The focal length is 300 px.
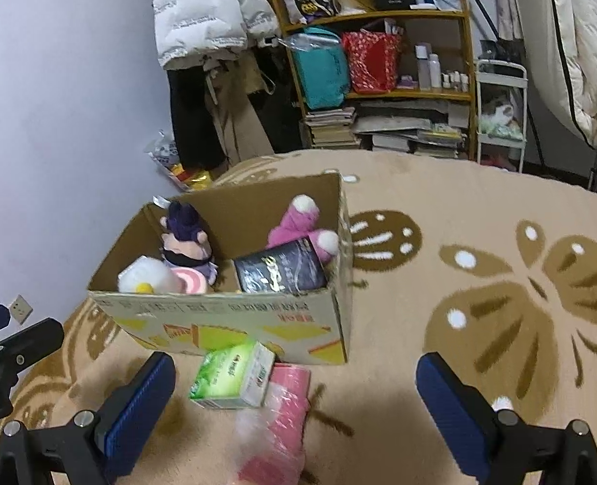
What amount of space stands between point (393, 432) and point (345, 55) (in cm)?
113.9

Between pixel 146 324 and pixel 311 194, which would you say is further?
pixel 311 194

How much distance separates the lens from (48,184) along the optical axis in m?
0.80

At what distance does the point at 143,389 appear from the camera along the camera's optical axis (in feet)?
0.25

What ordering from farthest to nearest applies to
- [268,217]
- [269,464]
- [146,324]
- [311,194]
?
1. [268,217]
2. [311,194]
3. [146,324]
4. [269,464]

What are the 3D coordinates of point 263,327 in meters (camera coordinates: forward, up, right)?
(0.216, -0.063, -0.026)

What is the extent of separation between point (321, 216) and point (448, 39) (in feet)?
3.84

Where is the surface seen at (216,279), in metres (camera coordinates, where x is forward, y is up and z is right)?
(0.362, -0.045, -0.103)

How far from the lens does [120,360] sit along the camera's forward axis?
29.1 centimetres

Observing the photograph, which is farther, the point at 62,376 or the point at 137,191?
the point at 137,191

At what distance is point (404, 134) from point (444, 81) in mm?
283

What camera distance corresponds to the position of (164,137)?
1155 mm

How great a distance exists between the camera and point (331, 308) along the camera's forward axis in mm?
190

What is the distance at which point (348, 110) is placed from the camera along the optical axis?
42.44 inches

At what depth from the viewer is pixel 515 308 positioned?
23.7 cm

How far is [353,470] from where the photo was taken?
0.17 meters

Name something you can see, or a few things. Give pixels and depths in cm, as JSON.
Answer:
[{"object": "green tissue pack", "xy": [232, 375], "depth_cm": 20.9}, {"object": "cardboard box", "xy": [249, 322], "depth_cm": 21.4}, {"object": "pink plastic pack", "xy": [271, 438], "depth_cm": 18.7}, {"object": "black tissue pack", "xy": [281, 269], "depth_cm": 22.2}]

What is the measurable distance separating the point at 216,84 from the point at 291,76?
329 mm
